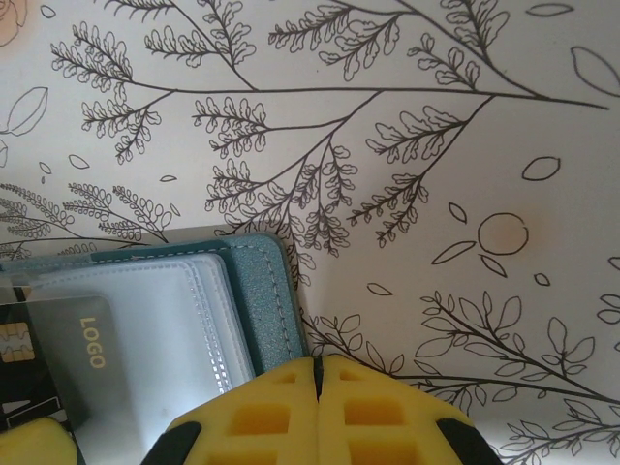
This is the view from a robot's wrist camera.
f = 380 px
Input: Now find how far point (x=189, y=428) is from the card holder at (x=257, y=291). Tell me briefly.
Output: Approximately 0.036 m.
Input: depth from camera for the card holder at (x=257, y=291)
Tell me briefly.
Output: Roughly 0.092 m.
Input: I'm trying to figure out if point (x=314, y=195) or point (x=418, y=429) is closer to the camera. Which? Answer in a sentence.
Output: Point (x=418, y=429) is closer to the camera.
